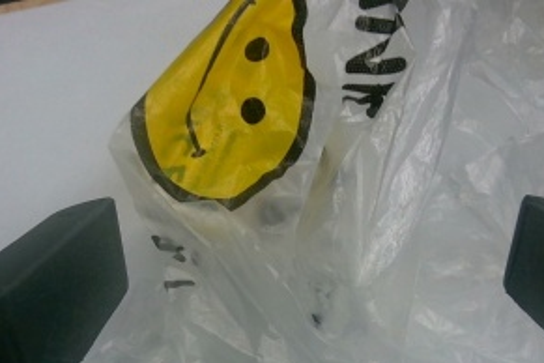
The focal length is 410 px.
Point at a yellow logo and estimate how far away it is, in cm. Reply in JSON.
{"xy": [223, 115], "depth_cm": 18.4}
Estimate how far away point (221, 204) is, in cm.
18.0
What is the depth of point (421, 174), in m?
0.153
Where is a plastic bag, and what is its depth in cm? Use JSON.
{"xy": [324, 332], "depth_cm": 14.5}
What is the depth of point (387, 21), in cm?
16.2
